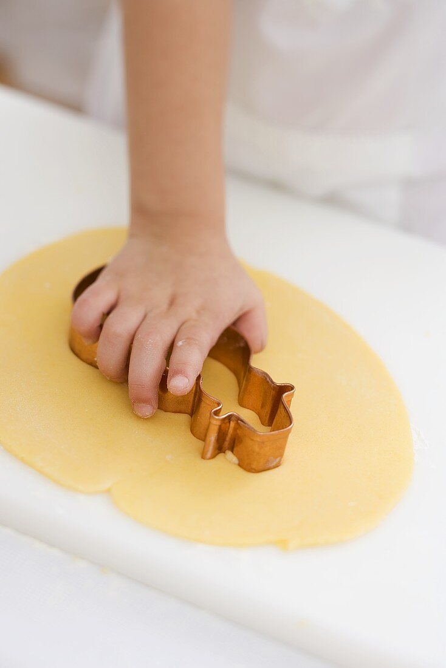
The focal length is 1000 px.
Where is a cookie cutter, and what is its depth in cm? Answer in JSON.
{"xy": [210, 407], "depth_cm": 39.5}
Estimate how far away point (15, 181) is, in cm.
52.5
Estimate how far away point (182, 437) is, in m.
0.402
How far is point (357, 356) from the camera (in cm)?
45.4
